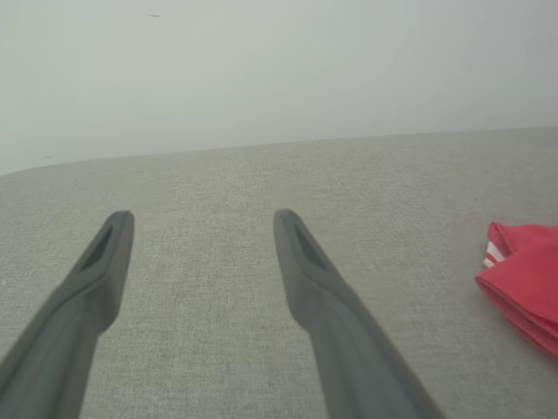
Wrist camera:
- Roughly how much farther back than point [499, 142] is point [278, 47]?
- Roughly 14.1 cm.
